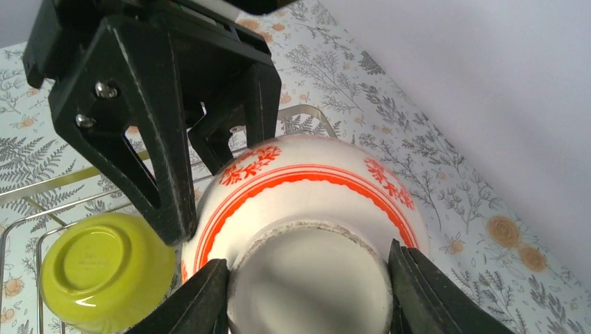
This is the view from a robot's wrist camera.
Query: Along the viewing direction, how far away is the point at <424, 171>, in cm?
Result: 39.6 centimetres
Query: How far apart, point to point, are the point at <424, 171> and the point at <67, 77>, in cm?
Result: 38.3 centimetres
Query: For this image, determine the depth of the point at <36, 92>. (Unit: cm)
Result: 43.2 centimetres
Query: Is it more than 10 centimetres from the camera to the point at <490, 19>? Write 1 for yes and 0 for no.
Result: 1
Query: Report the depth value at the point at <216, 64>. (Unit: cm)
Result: 14.0 centimetres
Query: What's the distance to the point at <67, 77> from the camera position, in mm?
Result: 122 millimetres
